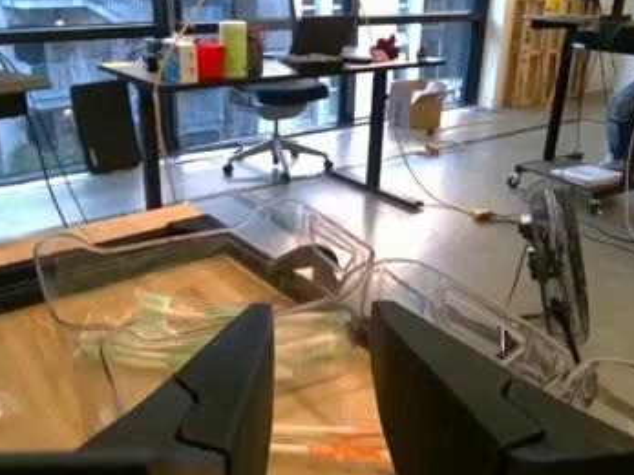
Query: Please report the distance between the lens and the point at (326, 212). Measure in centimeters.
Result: 312.4
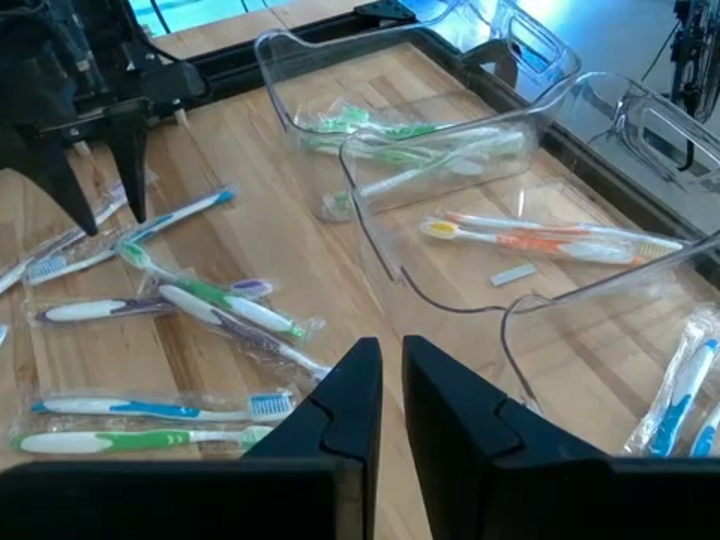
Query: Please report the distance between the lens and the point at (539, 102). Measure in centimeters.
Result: 43.6
